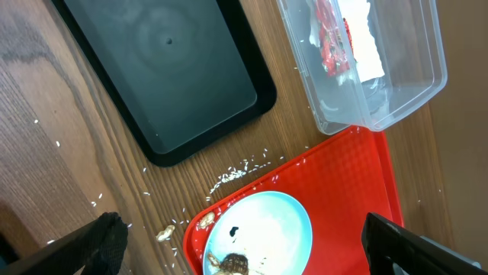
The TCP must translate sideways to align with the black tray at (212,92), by 44 millimeters to the left.
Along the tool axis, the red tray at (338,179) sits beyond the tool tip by 299 millimeters.
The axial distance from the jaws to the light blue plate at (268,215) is 223 millimeters.
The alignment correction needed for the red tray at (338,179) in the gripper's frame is 170 millimeters to the right and 192 millimeters down.
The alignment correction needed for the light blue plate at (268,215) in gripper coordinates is 39 millimeters to the right and 205 millimeters down.
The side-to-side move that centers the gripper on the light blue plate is 39 millimeters to the right.
